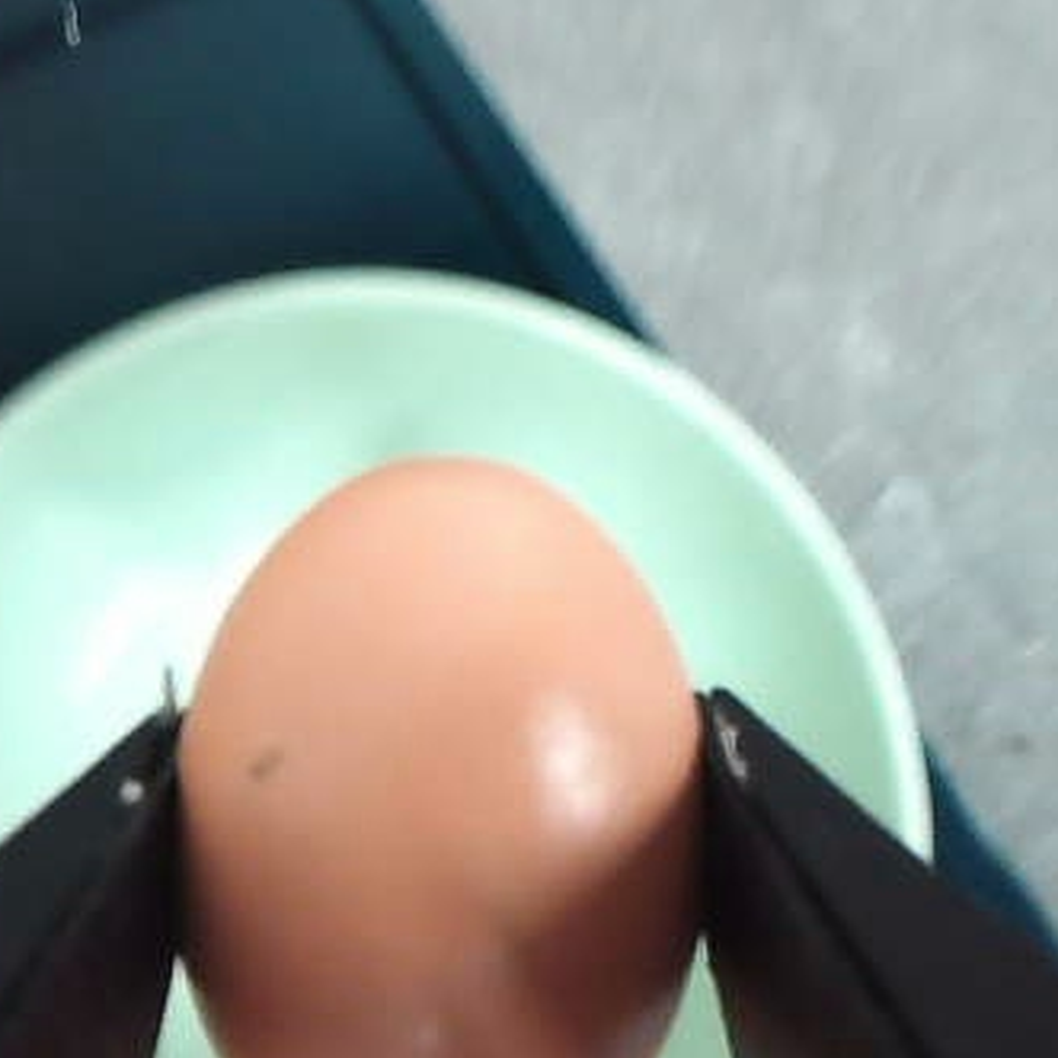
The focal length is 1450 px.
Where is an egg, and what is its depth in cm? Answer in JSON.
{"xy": [436, 749], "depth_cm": 10.5}
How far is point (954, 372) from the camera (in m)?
0.27
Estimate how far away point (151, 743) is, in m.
0.12
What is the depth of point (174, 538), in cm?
21.1
